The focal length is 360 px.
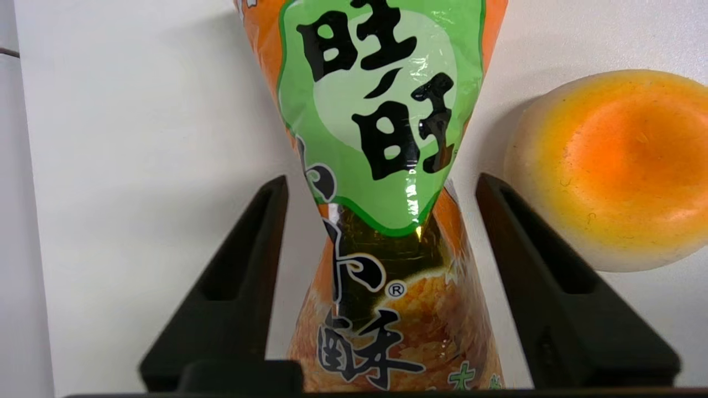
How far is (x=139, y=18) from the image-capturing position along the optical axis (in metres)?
0.20

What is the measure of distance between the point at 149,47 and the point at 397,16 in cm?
18.2

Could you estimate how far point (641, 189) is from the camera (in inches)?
4.26

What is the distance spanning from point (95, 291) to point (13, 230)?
78 millimetres

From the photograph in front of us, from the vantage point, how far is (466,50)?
0.288ft

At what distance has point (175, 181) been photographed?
20.2 centimetres

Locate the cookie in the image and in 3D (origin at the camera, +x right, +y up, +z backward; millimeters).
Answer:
(381, 139), at (5, 15, -85)

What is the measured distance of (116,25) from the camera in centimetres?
20.9

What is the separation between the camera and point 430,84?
0.09m

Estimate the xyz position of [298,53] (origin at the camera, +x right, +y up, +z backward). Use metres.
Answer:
(-0.015, 0.038, -0.089)

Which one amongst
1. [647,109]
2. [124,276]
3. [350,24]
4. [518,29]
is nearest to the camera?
[350,24]

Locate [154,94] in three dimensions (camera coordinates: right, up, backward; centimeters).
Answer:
(-11.8, 6.3, -20.3)

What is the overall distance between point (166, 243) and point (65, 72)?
132mm

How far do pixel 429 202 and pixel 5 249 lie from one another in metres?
0.30

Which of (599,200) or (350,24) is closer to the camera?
(350,24)

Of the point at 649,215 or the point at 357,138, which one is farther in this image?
the point at 649,215

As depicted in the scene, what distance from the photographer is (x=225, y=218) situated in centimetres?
19.2

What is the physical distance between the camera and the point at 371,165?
0.283 feet
